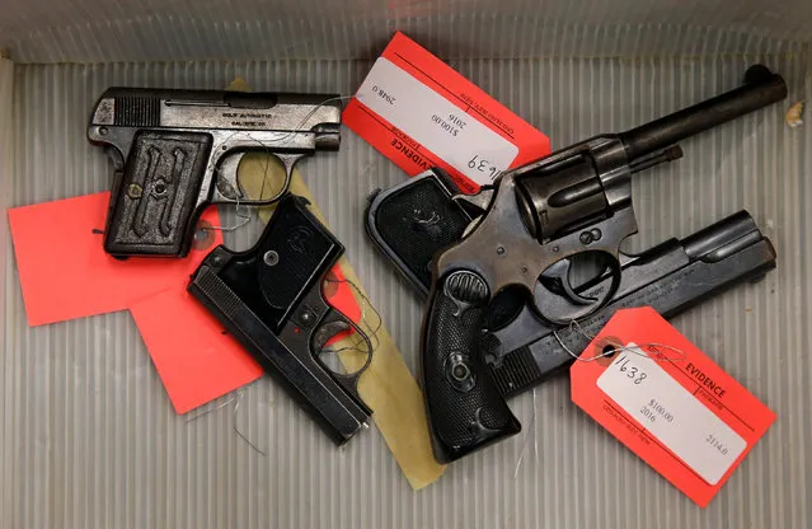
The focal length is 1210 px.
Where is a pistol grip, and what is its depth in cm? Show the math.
Position in the image: (460, 370)
Edge pixels: (453, 274), (468, 452)
Apparent size = √((468 − 453)² + (452 − 274)²) = 179 px
Actual size ≈ 8.0 cm
Distance = focal length × actual size ÷ apparent size = 1210 × 8.0 ÷ 179 = 54.1 cm
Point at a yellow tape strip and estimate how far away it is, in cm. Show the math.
Position in the image: (386, 356)
Edge pixels: (257, 153), (435, 478)
Apparent size = √((435 − 257)² + (478 − 153)²) = 371 px
Actual size ≈ 18.1 cm
Distance = focal length × actual size ÷ apparent size = 1210 × 18.1 ÷ 371 = 59.0 cm
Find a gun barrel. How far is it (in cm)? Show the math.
Position in the image: (707, 113)
Edge pixels: (625, 149), (783, 79)
Apparent size = √((783 − 625)² + (149 − 79)²) = 173 px
Actual size ≈ 8.1 cm
Distance = focal length × actual size ÷ apparent size = 1210 × 8.1 ÷ 173 = 56.7 cm
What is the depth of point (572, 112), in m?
0.599
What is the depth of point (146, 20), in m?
0.577
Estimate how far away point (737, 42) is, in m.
0.594
